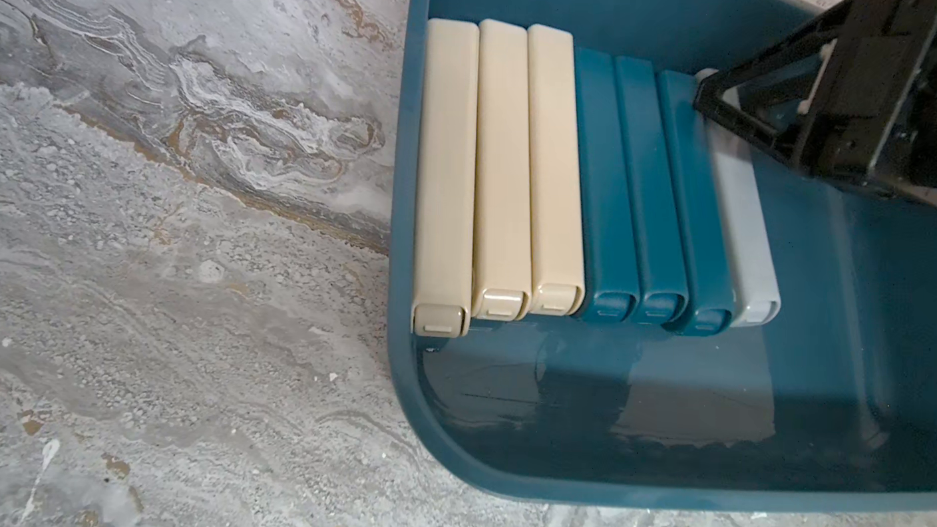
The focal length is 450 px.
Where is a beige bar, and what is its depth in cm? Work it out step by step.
Location: (449, 96)
Endpoints: (439, 336), (451, 20)
Apparent size = √((451 - 439)² + (336 - 20)²) = 316 px
Physical size ≈ 14.0 cm
Distance from the camera = focal length × physical size / apparent size = 450 × 14.0 / 316 = 19.9 cm
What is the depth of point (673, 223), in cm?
23.2
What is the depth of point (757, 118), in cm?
23.0
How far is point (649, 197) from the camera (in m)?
0.232
